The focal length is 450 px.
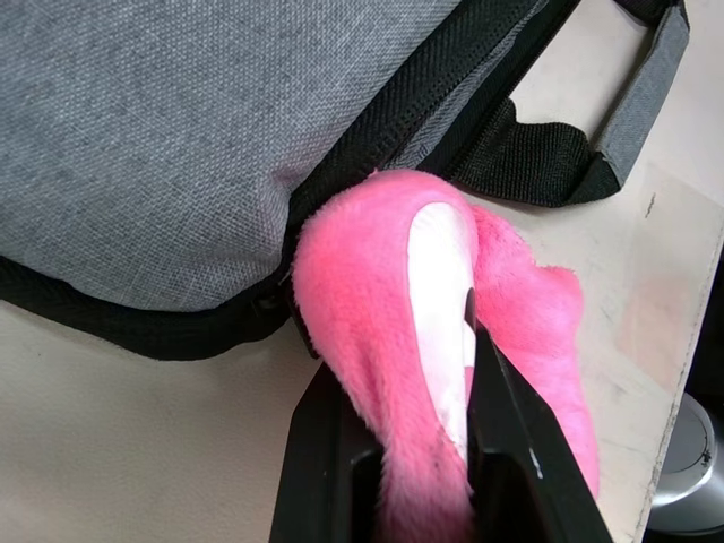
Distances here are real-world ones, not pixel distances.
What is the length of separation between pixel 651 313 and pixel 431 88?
104 mm

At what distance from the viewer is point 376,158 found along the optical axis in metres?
0.08

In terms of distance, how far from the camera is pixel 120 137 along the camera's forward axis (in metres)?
0.07

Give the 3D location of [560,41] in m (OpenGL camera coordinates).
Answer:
(0.072, 0.084, -0.163)

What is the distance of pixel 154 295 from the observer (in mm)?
81

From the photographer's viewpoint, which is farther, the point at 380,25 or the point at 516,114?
the point at 516,114

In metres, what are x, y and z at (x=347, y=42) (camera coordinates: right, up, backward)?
(-0.002, 0.038, -0.073)

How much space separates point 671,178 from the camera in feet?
0.50

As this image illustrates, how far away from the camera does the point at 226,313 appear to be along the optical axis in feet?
0.29

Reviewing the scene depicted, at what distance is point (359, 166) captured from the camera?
7.8 cm

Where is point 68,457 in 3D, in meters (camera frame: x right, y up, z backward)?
(-0.060, -0.038, -0.091)

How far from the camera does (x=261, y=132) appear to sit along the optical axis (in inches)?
2.70

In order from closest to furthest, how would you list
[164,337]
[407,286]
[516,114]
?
1. [407,286]
2. [164,337]
3. [516,114]

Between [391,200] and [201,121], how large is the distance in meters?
0.03

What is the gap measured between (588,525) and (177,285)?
2.81 inches

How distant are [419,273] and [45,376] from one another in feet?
0.27

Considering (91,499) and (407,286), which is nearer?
(407,286)

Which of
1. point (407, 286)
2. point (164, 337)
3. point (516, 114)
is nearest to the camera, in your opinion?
point (407, 286)

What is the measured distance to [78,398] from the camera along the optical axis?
9.3 cm

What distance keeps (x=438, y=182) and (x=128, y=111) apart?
4.8 centimetres

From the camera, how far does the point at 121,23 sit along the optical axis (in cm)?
6.5

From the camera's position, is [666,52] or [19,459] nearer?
[19,459]
